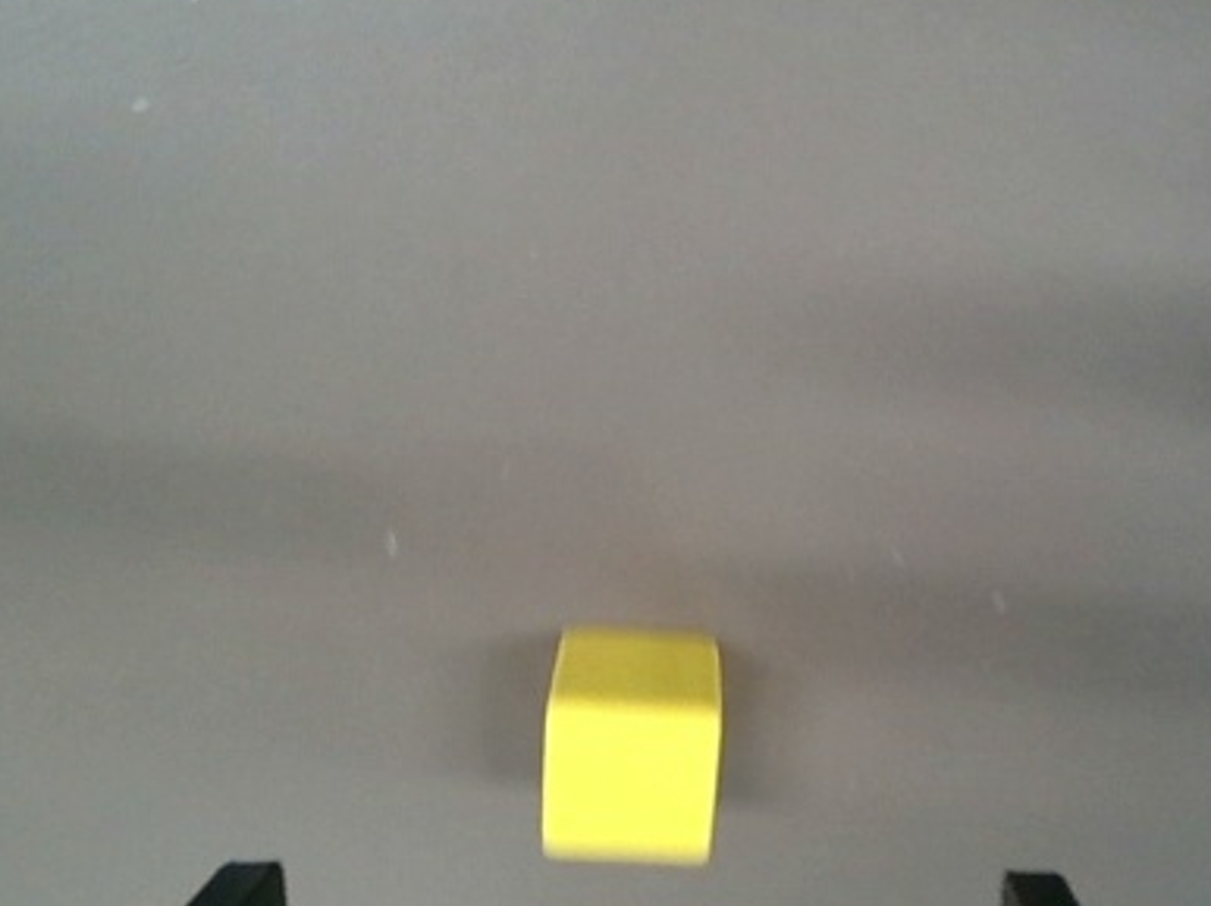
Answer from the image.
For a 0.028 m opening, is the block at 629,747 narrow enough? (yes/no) no
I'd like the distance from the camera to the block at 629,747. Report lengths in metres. roughly 0.345 m
